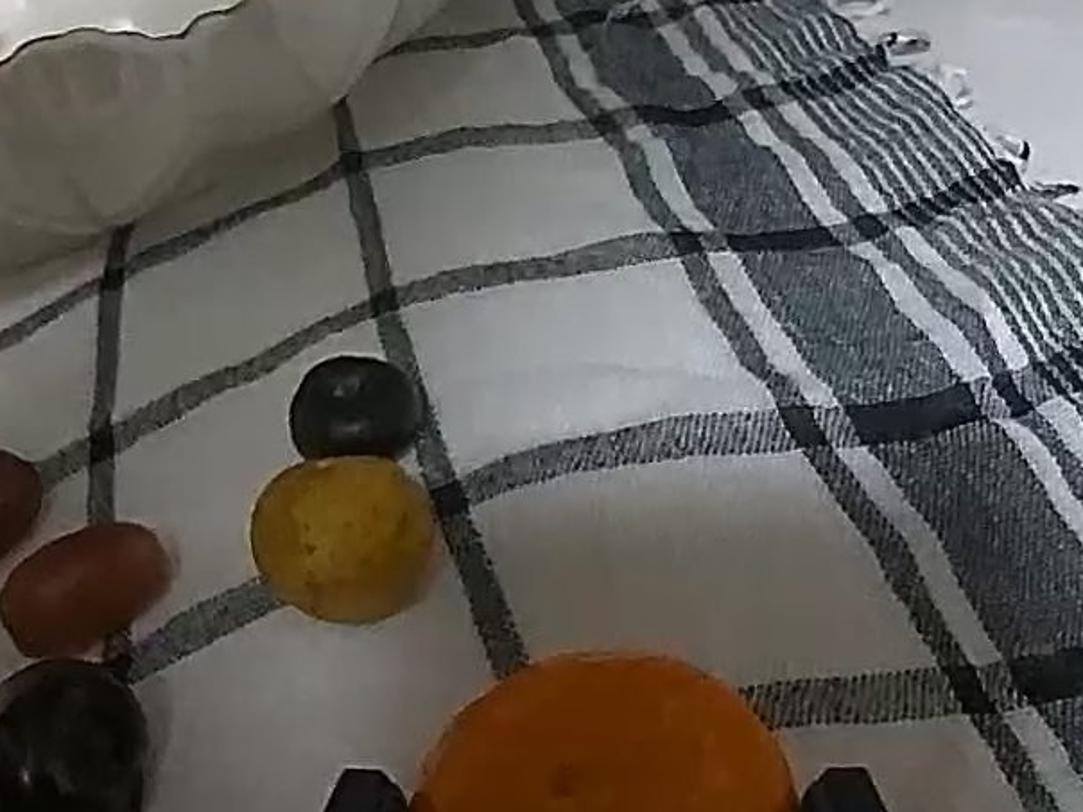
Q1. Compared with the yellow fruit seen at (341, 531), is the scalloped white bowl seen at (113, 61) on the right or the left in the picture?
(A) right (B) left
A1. B

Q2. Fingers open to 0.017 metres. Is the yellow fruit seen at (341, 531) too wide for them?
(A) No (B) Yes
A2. B

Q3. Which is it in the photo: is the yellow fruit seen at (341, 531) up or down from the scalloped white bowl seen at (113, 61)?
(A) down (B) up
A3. A

